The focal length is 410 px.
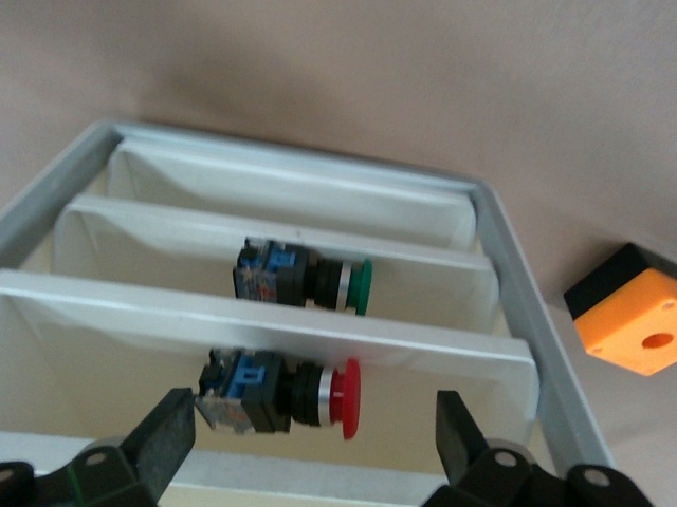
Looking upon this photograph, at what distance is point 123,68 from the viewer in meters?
0.27

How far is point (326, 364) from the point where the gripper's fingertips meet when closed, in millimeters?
42

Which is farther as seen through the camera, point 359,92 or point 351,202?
point 351,202

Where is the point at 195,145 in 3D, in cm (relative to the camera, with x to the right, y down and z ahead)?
(-10.2, -7.9, 28.5)

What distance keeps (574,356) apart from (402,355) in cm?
33.7

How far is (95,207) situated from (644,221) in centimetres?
39.0

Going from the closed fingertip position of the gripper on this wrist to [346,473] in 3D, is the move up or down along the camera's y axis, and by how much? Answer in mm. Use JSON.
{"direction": "down", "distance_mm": 21}

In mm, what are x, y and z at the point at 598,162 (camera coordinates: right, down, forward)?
(184, -69, 291)

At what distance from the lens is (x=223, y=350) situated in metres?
0.20

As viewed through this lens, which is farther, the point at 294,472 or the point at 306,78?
the point at 306,78

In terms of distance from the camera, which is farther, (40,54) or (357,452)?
(40,54)

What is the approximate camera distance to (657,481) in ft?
2.12

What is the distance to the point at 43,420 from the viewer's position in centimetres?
20.8

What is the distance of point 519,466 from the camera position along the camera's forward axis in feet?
0.33

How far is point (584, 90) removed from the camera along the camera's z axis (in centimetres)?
25.9

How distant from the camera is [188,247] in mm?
246

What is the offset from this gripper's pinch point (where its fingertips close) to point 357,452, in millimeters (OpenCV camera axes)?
(19, 55, 82)

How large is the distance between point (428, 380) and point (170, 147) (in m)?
0.23

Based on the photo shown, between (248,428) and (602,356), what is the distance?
0.30 meters

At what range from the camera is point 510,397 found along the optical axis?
0.20 metres

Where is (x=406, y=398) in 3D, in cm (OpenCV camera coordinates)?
(3.4, 7.5, 21.7)

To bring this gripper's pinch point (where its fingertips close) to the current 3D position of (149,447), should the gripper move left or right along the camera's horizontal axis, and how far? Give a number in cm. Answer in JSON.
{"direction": "left", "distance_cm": 4.4}

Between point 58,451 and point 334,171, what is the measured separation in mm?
219

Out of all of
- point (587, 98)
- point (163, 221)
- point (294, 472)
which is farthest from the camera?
point (587, 98)

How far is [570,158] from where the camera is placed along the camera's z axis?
0.955 feet

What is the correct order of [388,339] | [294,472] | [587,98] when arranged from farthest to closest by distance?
[587,98]
[388,339]
[294,472]

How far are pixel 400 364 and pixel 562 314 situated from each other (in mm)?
276
